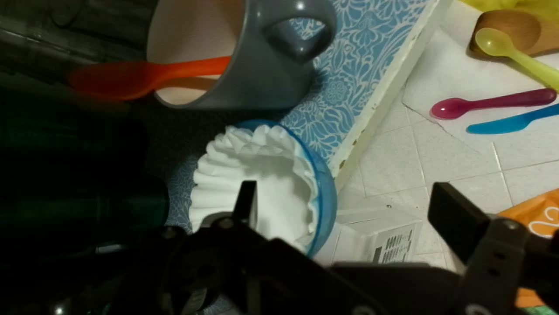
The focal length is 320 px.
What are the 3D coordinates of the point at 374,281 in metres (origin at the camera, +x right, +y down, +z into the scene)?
(0.026, 0.034, 0.089)

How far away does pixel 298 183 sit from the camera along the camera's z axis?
0.251 m

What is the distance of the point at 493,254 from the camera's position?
0.091 meters

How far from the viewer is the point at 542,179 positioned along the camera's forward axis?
1.455ft

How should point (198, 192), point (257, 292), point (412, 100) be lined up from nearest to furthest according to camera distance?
point (257, 292) < point (198, 192) < point (412, 100)

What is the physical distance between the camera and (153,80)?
211 millimetres

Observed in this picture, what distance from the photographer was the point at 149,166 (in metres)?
0.394

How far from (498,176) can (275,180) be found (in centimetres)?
39.0

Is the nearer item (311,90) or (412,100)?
(311,90)

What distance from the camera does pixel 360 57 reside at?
23.3 centimetres

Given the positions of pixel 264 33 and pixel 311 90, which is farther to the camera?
pixel 311 90

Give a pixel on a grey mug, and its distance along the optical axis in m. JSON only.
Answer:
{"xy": [270, 69], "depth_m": 0.206}

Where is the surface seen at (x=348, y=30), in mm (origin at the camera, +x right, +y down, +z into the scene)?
(50, -96, 240)

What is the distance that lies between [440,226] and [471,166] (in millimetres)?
409

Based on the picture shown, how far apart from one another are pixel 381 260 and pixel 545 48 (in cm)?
37.1

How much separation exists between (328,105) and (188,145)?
0.173m

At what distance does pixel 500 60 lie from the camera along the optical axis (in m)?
0.483

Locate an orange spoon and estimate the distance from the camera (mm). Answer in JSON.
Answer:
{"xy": [115, 81], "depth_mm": 211}

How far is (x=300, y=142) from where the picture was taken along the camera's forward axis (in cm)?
19.4
